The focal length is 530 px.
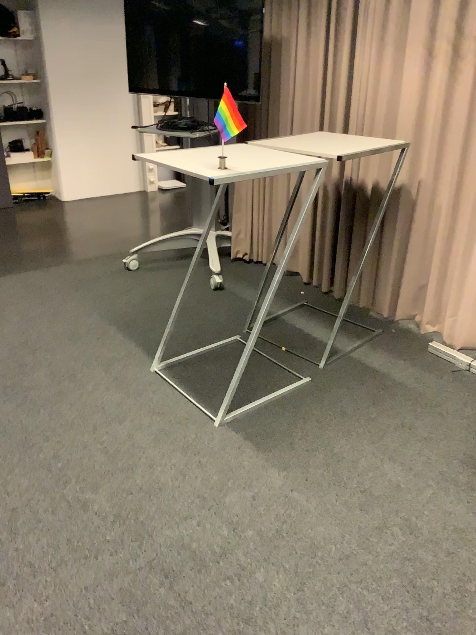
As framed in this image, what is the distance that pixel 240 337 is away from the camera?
9.40 ft

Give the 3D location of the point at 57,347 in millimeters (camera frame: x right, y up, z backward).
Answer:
(-1009, -206, -2963)

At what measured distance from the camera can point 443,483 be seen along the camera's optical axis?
6.67 feet

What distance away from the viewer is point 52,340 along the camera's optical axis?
304 cm

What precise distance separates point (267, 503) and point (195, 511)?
0.26 m

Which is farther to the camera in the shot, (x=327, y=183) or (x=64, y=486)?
(x=327, y=183)

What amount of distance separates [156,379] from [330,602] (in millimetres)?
1401

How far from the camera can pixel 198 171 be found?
2.04 meters

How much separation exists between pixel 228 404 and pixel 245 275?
1737 mm

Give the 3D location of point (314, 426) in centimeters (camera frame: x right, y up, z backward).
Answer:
(35, -52, -236)

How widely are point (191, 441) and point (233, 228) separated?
2.32 meters

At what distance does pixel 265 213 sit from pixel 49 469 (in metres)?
2.50

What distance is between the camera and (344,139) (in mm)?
2744

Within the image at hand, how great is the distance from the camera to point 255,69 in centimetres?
345

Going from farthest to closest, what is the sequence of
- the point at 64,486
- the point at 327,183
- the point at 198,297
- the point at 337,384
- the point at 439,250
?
the point at 198,297 > the point at 327,183 > the point at 439,250 > the point at 337,384 > the point at 64,486

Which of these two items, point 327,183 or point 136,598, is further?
point 327,183

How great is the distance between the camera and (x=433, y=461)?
215cm

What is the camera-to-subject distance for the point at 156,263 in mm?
4215

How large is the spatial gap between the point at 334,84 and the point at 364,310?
1.39 meters

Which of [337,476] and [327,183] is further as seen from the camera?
[327,183]

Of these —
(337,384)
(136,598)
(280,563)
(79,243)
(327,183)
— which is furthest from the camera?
(79,243)

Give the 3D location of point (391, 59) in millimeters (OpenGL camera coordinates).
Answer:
(832, 1349, -2842)

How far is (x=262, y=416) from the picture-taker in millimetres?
2418
